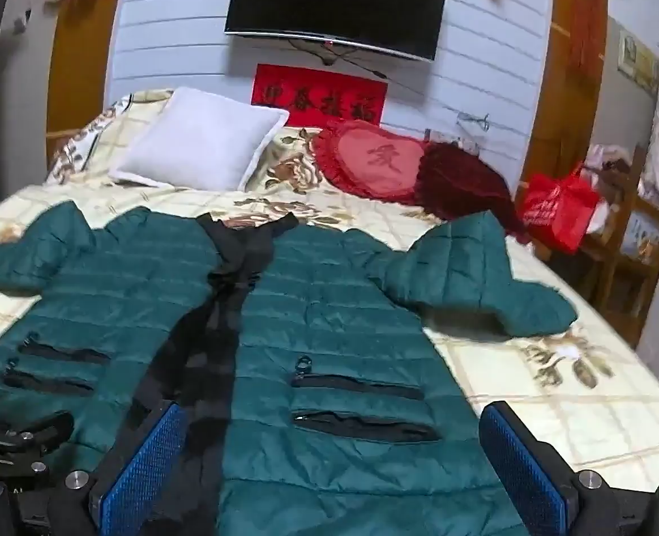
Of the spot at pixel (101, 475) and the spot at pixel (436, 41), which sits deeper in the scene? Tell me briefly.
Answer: The spot at pixel (436, 41) is more distant.
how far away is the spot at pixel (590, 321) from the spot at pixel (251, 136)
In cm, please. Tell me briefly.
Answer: Roughly 96.8 cm in a straight line.
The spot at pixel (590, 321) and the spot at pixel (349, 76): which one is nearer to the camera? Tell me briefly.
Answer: Pretty sure it's the spot at pixel (590, 321).
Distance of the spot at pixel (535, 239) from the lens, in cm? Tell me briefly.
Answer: Estimated at 116.7 cm.
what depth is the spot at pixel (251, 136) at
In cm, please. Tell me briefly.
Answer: Roughly 95.1 cm from the viewpoint.
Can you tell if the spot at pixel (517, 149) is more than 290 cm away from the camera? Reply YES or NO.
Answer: NO
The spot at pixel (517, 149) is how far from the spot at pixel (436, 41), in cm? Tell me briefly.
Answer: About 58.1 cm apart.
